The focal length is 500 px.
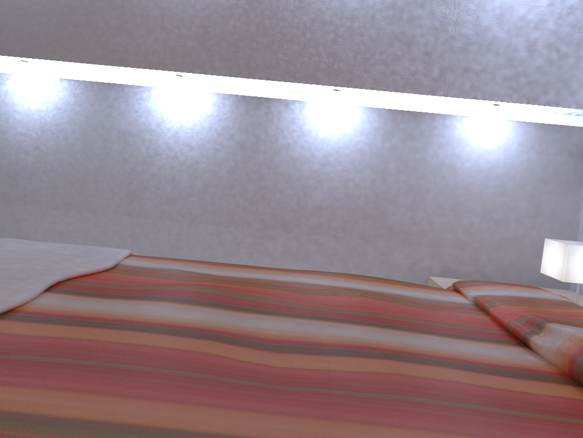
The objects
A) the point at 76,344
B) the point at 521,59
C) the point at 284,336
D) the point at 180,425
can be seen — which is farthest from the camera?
the point at 521,59

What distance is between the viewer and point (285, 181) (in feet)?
10.4

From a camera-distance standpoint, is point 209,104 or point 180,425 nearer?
point 180,425

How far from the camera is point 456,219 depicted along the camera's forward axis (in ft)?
10.4

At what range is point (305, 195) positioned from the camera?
125 inches

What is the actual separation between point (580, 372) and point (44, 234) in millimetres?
3130

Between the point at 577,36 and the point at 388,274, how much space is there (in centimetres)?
173

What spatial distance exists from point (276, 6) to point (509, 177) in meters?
1.74

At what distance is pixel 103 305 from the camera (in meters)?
1.20

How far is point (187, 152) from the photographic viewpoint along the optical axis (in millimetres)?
3183

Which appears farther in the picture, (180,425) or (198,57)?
(198,57)

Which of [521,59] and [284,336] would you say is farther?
[521,59]

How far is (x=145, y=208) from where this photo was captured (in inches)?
127

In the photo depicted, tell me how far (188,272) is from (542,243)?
8.00 ft

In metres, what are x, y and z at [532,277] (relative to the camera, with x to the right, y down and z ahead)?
(1.51, 0.37, 3.18)

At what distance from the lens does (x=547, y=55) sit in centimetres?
285

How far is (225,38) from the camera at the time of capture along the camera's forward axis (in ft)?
9.51

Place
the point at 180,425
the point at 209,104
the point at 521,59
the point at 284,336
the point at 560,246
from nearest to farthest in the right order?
the point at 180,425
the point at 284,336
the point at 560,246
the point at 521,59
the point at 209,104

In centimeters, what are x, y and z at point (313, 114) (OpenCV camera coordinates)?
(14, -65, 314)

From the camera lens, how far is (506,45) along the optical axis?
285cm

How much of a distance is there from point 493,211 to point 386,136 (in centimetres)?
82

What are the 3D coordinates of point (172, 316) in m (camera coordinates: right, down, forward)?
(-0.27, 0.22, 1.16)

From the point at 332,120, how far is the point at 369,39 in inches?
20.4
